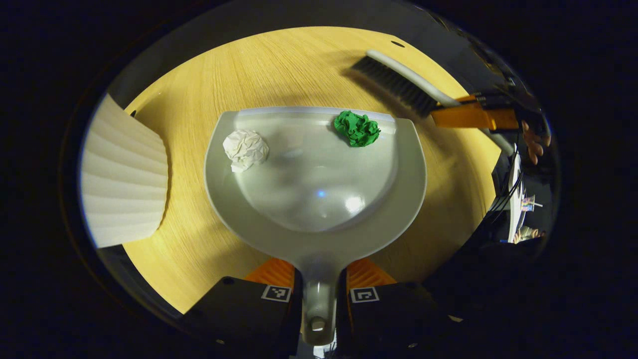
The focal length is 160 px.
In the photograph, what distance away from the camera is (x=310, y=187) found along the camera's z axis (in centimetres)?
16.8

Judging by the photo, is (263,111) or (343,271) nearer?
(343,271)

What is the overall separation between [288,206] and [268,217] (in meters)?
0.026

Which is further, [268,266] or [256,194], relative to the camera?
[256,194]

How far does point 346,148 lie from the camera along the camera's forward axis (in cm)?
17.3

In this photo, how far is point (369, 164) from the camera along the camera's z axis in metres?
0.173

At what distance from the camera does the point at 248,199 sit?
15.6 cm

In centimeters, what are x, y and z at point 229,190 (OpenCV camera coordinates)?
(-9.0, 1.1, 13.9)

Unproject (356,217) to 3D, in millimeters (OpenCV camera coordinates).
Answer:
(40, 44, 162)

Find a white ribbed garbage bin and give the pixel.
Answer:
(122, 179)

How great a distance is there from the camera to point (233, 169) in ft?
0.501

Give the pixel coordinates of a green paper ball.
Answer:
(357, 128)

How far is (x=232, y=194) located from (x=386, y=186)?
0.168 metres

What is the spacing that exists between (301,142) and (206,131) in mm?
158

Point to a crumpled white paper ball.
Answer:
(245, 149)

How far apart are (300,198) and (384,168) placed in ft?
0.339

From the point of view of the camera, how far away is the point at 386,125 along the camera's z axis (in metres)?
0.174

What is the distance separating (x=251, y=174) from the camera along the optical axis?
0.530 ft

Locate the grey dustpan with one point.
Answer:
(319, 199)

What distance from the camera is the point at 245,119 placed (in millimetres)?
157
